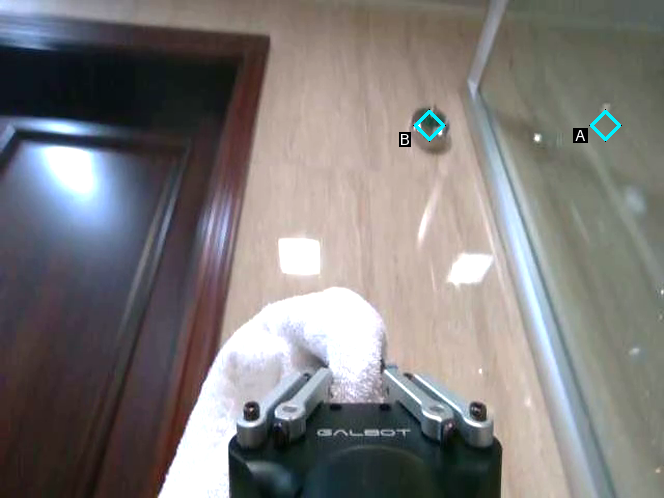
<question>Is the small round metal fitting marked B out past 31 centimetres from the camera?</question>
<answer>yes</answer>
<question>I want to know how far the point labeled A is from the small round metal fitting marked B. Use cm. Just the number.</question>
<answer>33.8</answer>
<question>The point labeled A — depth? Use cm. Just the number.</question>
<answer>46.9</answer>
